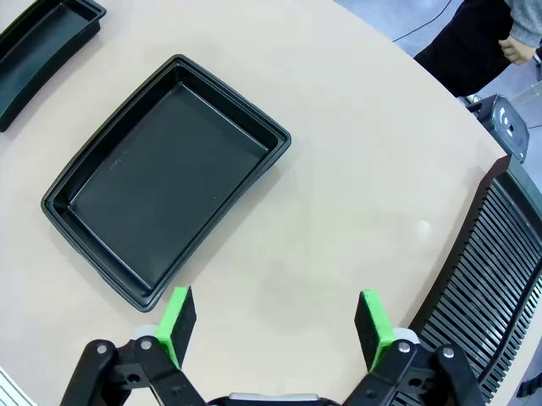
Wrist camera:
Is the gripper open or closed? It's open.
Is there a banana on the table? No, there is no banana on the table.
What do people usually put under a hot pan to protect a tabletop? A trivet.
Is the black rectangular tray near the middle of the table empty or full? Empty.
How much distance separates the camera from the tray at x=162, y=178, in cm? 25.9
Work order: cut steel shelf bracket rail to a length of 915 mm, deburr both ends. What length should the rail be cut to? 915 mm
